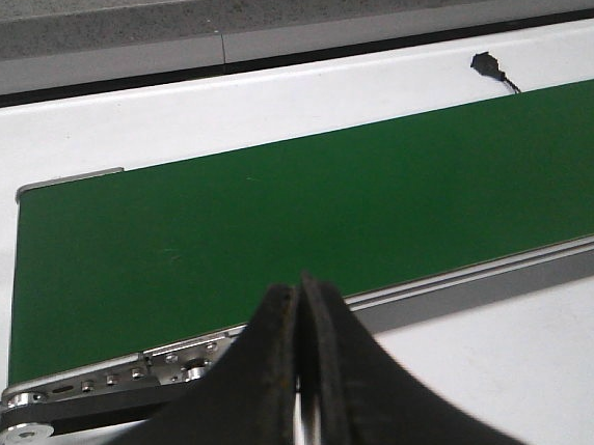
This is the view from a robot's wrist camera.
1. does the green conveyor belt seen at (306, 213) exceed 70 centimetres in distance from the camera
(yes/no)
no
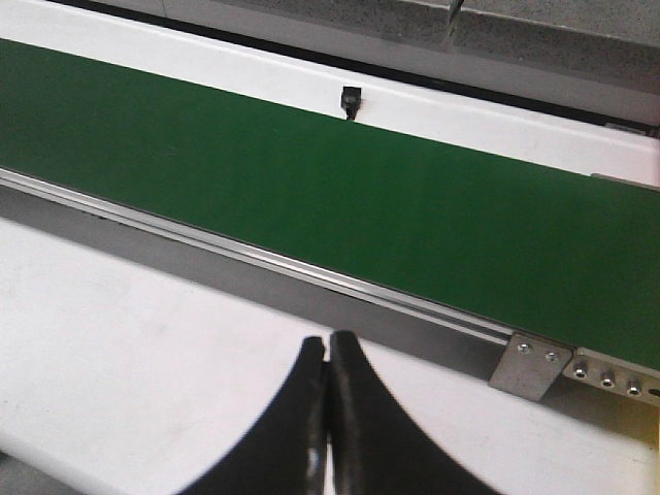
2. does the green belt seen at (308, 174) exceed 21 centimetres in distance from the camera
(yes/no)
yes
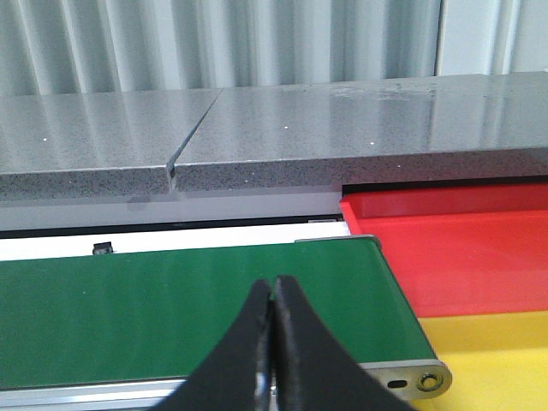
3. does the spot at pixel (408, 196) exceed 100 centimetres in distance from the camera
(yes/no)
no
